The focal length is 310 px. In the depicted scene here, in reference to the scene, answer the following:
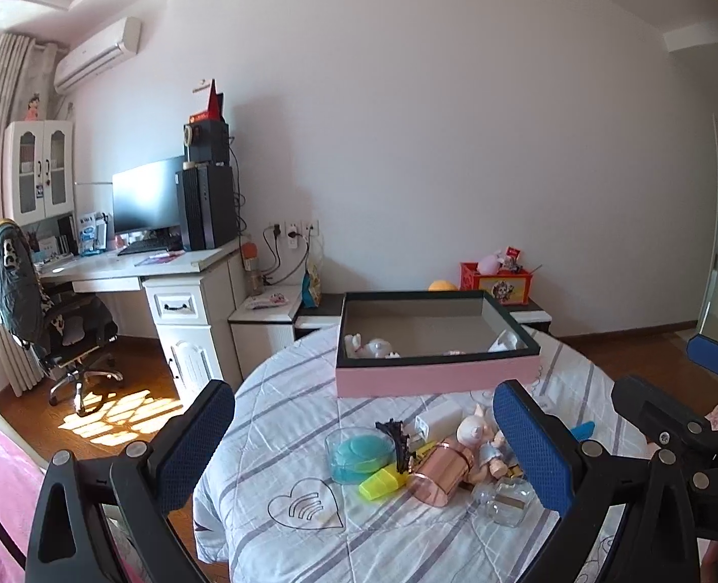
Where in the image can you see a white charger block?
(437, 422)

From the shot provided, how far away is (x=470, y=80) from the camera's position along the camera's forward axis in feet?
4.262

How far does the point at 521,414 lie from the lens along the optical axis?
0.277 feet

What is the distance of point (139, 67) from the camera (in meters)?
1.228

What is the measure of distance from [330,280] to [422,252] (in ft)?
1.654

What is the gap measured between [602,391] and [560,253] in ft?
5.057

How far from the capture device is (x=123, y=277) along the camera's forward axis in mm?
1070

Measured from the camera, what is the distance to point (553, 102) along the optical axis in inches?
50.94

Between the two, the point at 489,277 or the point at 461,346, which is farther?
the point at 489,277

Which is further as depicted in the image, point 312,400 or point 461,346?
point 461,346

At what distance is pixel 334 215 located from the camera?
154.3 centimetres

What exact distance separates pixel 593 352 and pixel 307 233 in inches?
77.59

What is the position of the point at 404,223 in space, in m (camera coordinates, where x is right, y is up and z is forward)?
(0.230, 0.348, 1.551)

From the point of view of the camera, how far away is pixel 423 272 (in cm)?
163.1

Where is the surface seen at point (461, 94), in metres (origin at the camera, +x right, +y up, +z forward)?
(0.532, 1.027, 1.327)

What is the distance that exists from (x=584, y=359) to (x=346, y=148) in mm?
1381

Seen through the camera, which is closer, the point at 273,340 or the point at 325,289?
the point at 273,340

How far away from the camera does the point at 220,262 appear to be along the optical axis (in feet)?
4.121
